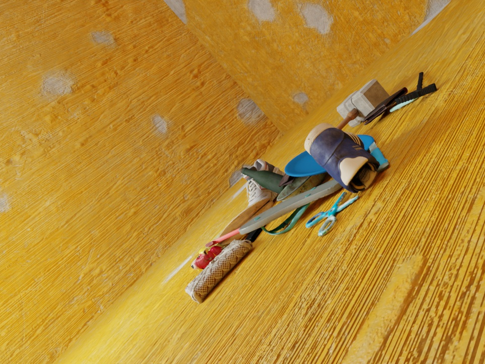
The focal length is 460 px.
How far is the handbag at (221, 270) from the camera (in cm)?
112.3
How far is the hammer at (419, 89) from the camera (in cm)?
120.1
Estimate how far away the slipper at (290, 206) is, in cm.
101.8
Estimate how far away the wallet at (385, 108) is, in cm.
125.4
